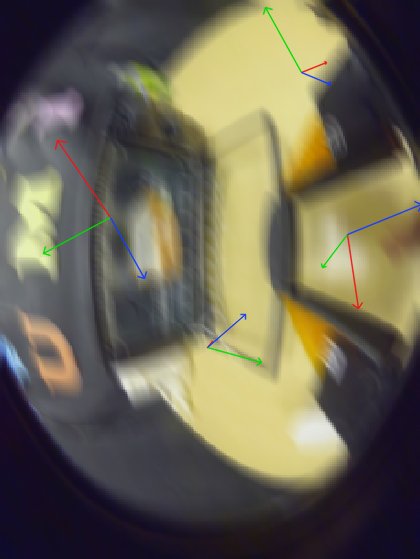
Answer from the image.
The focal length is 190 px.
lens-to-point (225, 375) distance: 28.4 centimetres.
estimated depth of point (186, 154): 20.3 centimetres.
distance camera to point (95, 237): 14.1 centimetres.
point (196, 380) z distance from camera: 35.6 centimetres.
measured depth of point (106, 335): 16.2 centimetres.
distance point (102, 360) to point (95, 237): 12.8 centimetres.
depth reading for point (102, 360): 15.3 centimetres.
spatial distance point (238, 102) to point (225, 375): 42.2 centimetres.
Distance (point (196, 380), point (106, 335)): 26.3 centimetres.
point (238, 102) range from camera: 17.1 centimetres.
